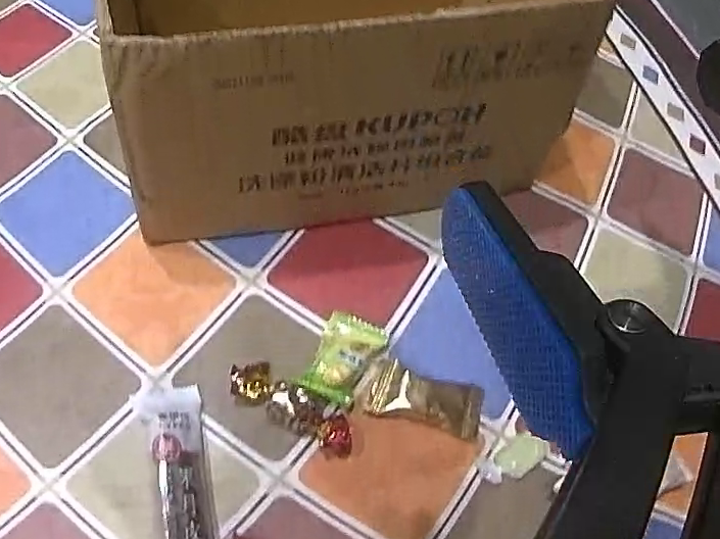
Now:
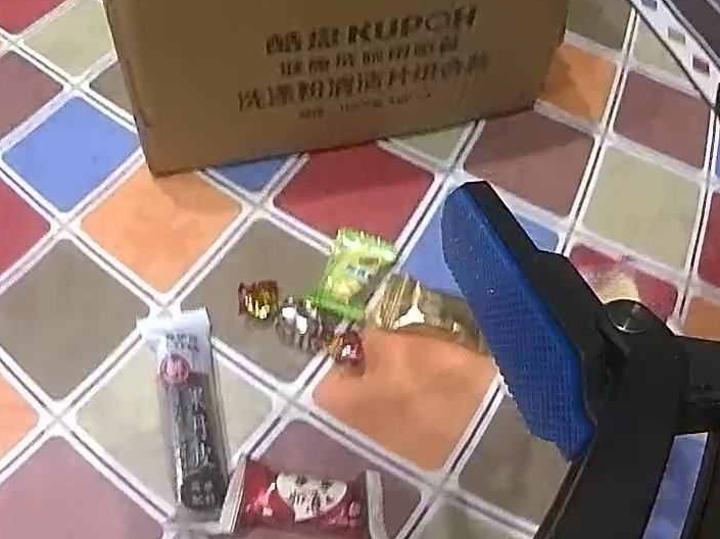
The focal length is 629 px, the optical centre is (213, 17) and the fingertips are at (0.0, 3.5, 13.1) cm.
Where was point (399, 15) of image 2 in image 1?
[409, 111]
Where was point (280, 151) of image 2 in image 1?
[276, 226]
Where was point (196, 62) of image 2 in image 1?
[200, 150]
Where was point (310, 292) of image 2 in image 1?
[302, 376]
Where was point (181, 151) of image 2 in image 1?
[177, 225]
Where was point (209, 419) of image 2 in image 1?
[199, 494]
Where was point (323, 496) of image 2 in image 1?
out of view
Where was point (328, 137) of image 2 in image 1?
[325, 214]
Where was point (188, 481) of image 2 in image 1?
out of view
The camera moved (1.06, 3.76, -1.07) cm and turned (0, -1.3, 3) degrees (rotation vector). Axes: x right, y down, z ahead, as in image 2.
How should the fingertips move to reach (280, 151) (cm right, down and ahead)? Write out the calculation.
In image 1: (276, 226)
Lens distortion: too large to triangulate
Estimated depth: about 33.1 cm
Right of the camera: about 3.6 cm
Down from the camera: about 7.2 cm
Offset = (right, down, depth) - fingertips = (3.6, 7.2, 33.1) - (0.0, 3.5, 13.1) = (3.6, 3.7, 20.0) cm
Would closing now pinch that exact spot? no
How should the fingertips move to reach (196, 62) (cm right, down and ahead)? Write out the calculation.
In image 1: (200, 150)
Lens distortion: small
With the camera's turn undone = (200, 150) rotated by (0, 1.3, -3) degrees = (221, 150)
Shift in y = 150 - 62 = 88 px
Pixels from centre = 150 - 17 = 133 px
Depth = (focal length * move down - pixels from centre * move ahead) / shift = (629 * 3.76 - 133 * (-1.07)) / 88 = (2365.04 - (-142.31)) / 88 = 2507.35 / 88 = 28.5 cm
Right of the camera = (x - centre x) * depth / focal length = (196 - 213) * 28.5 / 629 = -0.8 cm
Down from the camera = (y - centre y) * depth / focal length = (62 - 17) * 28.5 / 629 = 2.0 cm
Offset = (right, down, depth) - fingertips = (-0.8, 2.0, 28.5) - (0.0, 3.5, 13.1) = (-0.8, -1.5, 15.4) cm
Would closing now pinch that exact spot? no
